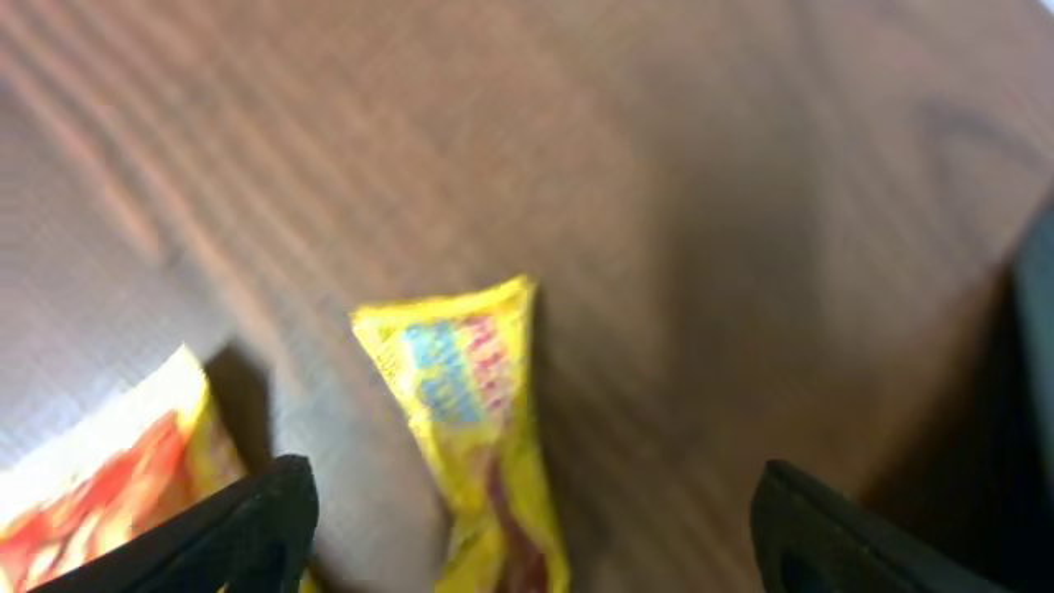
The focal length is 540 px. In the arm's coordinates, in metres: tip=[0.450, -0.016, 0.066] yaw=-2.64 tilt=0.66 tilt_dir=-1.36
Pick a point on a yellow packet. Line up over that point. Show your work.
Yellow packet: pixel (470, 414)
Where the gripper would land: (486, 455)
Gap right in the image ≈ -0.005 m
Gap up in the image ≈ 0.011 m
Image right, in the arm's axes = (cos(yaw), sin(yaw)) = (cos(-2.64), sin(-2.64)) = (-0.877, -0.481)
Image up, in the arm's axes = (-sin(yaw), cos(yaw)) = (0.481, -0.877)
Move = gap right × image right + gap up × image up = -0.005 × (-0.877, -0.481) + 0.011 × (0.481, -0.877) = (0.010, -0.007) m
Goal = tip + move = (0.450, -0.016) + (0.010, -0.007) = (0.460, -0.023) m
Distance to move = √(0.010² + (-0.007)²) = 0.012 m
Lined up to begin with (within 0.02 m)? 0.012 < 0.02, so yes
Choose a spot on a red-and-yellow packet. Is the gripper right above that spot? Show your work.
Red-and-yellow packet: pixel (99, 480)
Where the gripper would land: (486, 455)
Gap right in the image ≈ -0.091 m
Gap up in the image ≈ -0.005 m
Image right, in the arm's axes = (cos(yaw), sin(yaw)) = (cos(-2.64), sin(-2.64)) = (-0.877, -0.481)
Image up, in the arm's axes = (-sin(yaw), cos(yaw)) = (0.481, -0.877)
Move = gap right × image right + gap up × image up = -0.091 × (-0.877, -0.481) + (-0.005) × (0.481, -0.877) = (0.077, 0.048) m
Goal = tip + move = (0.450, -0.016) + (0.077, 0.048) = (0.527, 0.032) m
Distance to move = √(0.077² + 0.048²) = 0.091 m
Lined up (within 0.02 m)? 0.091 ≥ 0.02, so no
